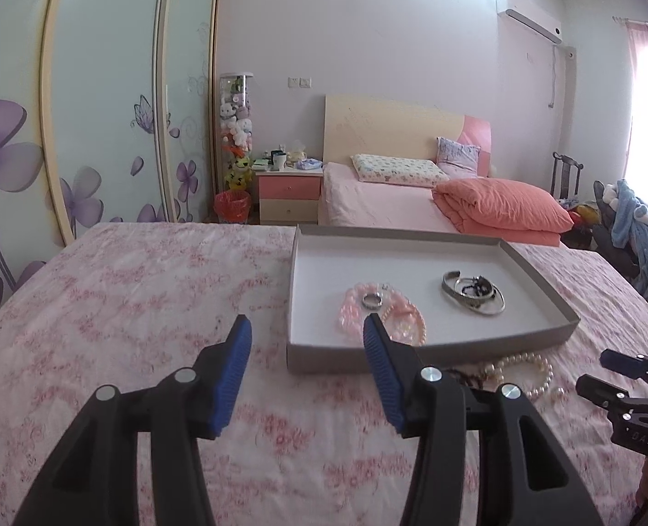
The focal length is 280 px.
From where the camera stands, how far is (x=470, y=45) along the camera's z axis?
5.382ft

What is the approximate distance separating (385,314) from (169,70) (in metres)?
1.642

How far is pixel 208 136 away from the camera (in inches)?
74.24

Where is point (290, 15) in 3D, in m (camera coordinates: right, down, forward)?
(-0.227, -1.888, 1.523)

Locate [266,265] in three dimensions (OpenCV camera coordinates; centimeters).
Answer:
(-7.0, 0.4, 33.9)

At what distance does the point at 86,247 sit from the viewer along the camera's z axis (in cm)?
33.9

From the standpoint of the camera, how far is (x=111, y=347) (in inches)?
7.76

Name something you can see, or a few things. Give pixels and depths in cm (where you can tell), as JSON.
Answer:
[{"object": "silver ring", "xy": [372, 301]}, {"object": "black bead string", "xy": [479, 291]}, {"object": "grey tray", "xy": [538, 334], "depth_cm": 20.9}, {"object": "red bin", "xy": [232, 206], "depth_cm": 183.5}, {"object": "pink nightstand", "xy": [290, 197], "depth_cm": 194.0}, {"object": "orange quilt", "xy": [501, 204], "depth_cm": 108.0}]

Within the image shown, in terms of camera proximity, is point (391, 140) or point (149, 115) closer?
point (149, 115)

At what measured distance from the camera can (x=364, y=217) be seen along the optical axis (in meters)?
1.280

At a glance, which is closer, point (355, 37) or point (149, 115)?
point (149, 115)

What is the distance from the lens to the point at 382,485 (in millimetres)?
133

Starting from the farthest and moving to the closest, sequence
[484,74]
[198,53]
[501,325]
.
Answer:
[484,74] > [198,53] > [501,325]

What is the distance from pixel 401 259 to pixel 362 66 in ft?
6.812

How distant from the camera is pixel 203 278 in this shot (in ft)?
1.005

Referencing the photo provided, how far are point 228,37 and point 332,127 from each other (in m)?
1.141

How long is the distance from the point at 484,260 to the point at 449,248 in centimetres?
6.2

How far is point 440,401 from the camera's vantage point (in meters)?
0.065
